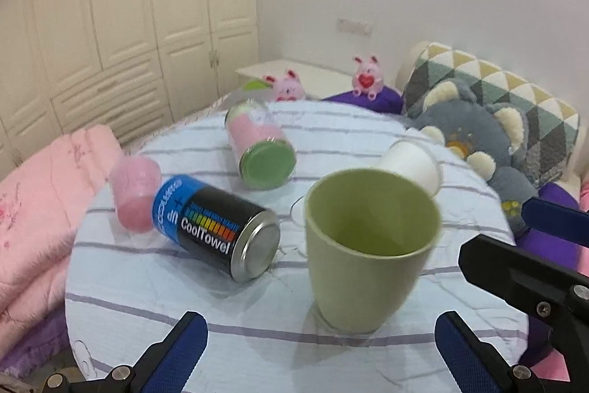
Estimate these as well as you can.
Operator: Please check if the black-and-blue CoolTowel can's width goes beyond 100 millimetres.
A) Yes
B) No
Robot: B) No
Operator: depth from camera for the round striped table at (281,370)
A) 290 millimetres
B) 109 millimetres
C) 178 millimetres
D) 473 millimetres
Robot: C) 178 millimetres
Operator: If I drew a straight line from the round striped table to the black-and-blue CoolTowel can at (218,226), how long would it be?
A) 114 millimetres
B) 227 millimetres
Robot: A) 114 millimetres
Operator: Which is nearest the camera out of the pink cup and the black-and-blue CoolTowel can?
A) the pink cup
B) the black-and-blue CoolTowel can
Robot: B) the black-and-blue CoolTowel can
